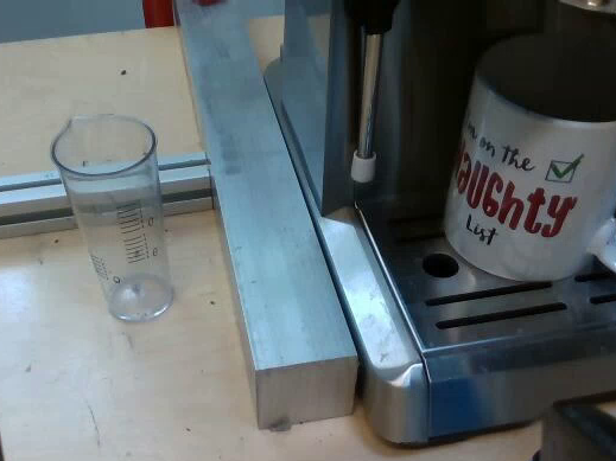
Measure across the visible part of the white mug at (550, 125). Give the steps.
Physical size ≈ 11.6 cm
Edge pixels: (517, 280), (571, 34)
Size in the image = √((571 − 517)² + (280 − 34)²) = 252 px
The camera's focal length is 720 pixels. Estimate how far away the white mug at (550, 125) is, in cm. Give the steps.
Depth = focal length × physical size / size in the image = 720 × 11.6 / 252 = 33.1 cm
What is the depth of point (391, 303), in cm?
36.0
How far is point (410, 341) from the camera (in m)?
0.343
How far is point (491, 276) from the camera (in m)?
0.369
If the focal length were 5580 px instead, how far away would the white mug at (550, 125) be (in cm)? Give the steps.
Depth = focal length × physical size / size in the image = 5580 × 11.6 / 252 = 256.9 cm
